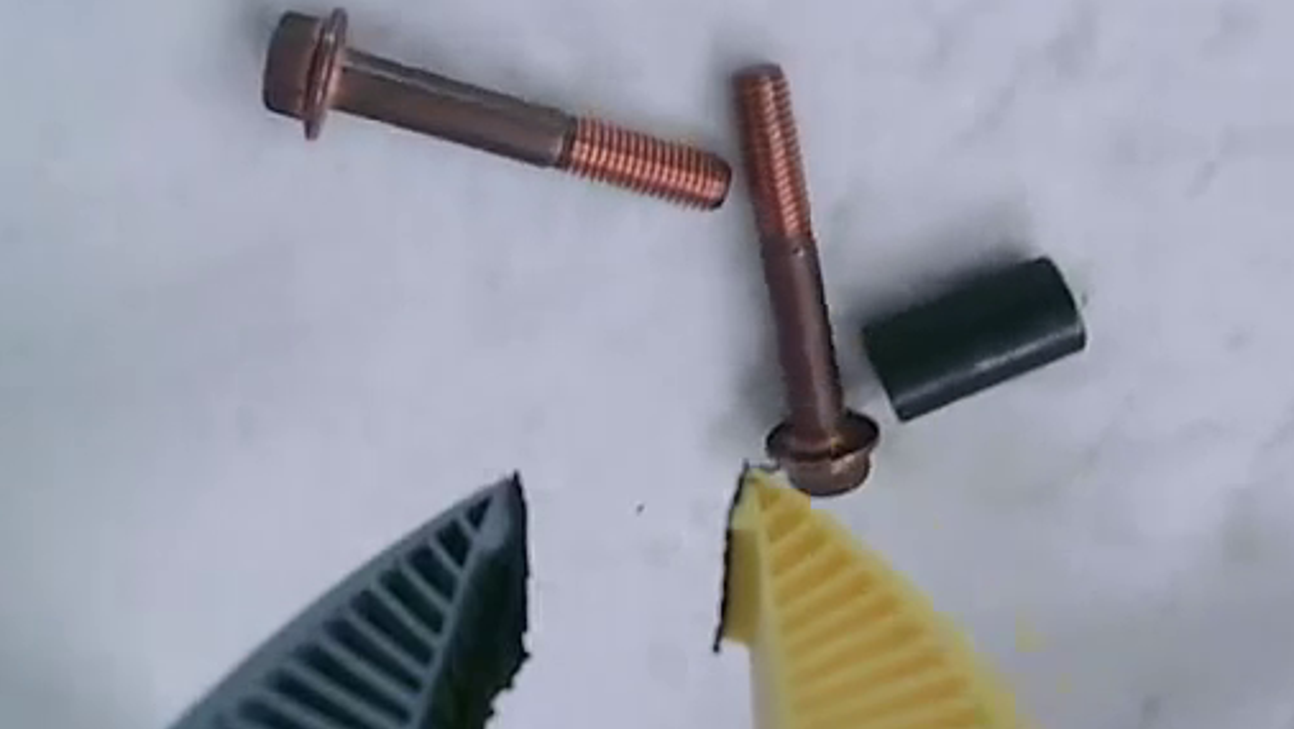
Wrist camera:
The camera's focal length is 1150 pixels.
need width of the sleeve
A rough figure will do.

around 19 mm

camera to the bolts distance pls
A rough figure will do.

around 188 mm

From end to end, how long is the sleeve? A rough figure will do.

around 34 mm

Please determine how far apart the sleeve located at (970, 333) and the bolts located at (492, 124) are. A rough figure will do.

around 87 mm

